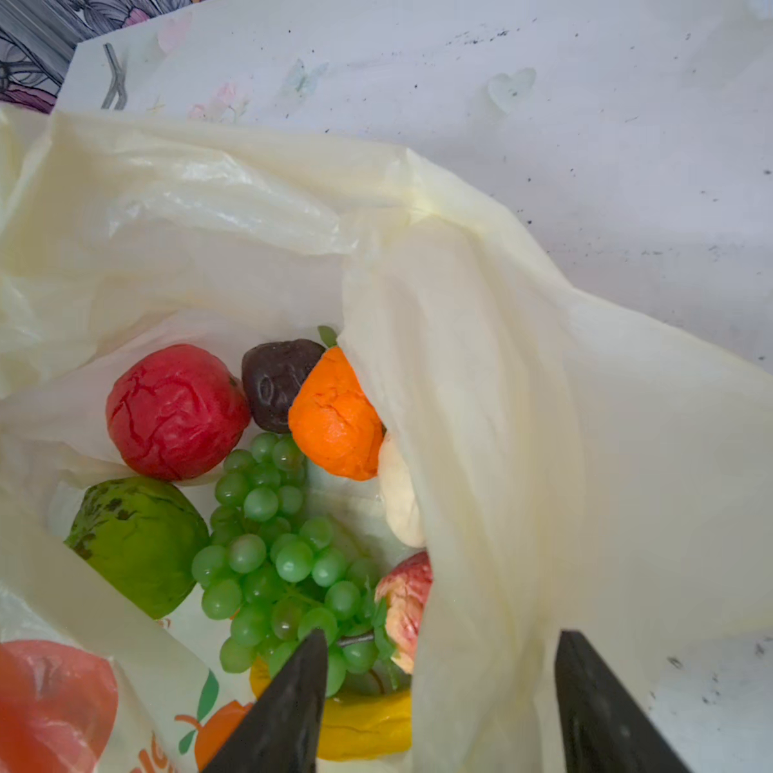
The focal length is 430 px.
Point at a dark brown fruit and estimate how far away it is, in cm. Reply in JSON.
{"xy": [280, 363], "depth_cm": 24.5}
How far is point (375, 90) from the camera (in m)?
0.345
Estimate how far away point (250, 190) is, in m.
0.155
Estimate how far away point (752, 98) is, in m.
0.241
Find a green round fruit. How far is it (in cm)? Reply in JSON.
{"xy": [138, 535], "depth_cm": 21.5}
